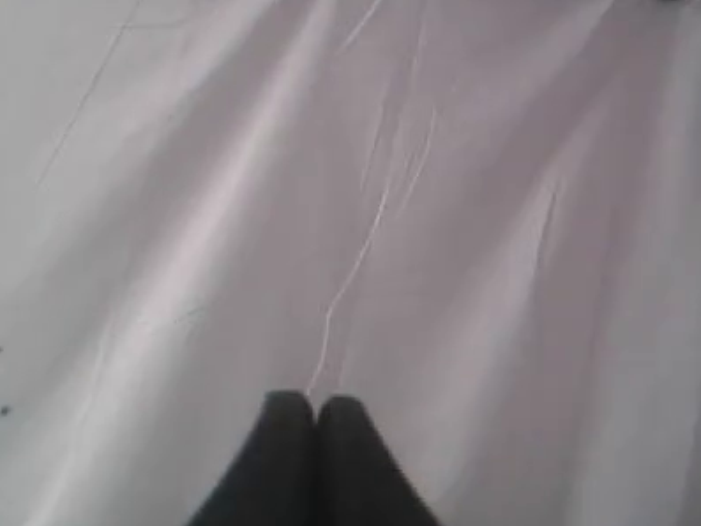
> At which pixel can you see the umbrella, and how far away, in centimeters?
no umbrella visible
> Where in the image do you see a white curtain, and how far from the camera (in centimeters)?
[285, 103], 50.8 cm
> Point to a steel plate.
not found
